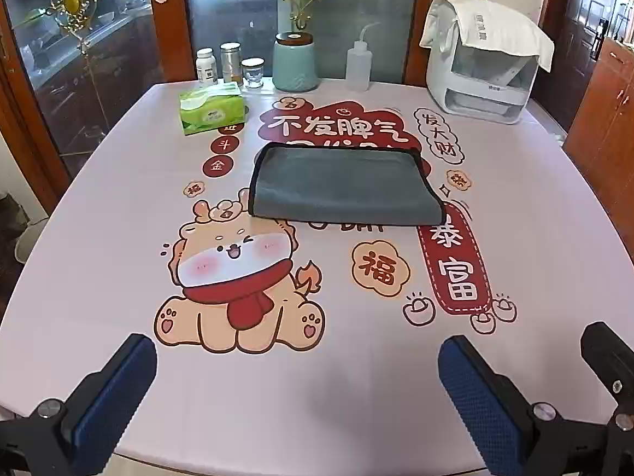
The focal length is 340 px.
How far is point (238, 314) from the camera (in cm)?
40.3
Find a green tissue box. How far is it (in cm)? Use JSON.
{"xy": [211, 107], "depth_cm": 62.6}
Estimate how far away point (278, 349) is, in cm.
37.4
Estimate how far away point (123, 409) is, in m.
0.083
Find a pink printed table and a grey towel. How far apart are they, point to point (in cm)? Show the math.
Pink printed table: at (131, 199), depth ≈ 53.7 cm
Grey towel: at (344, 186), depth ≈ 52.4 cm
Offset across the image ≈ 36.3 cm
Depth offset = 53.7 − 52.4 = 1.3 cm
Distance = √(offset across the image² + depth offset²) = √(36.3² + 1.3²) = 36.3 cm
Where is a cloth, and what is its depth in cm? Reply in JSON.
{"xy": [497, 28], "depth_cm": 52.8}
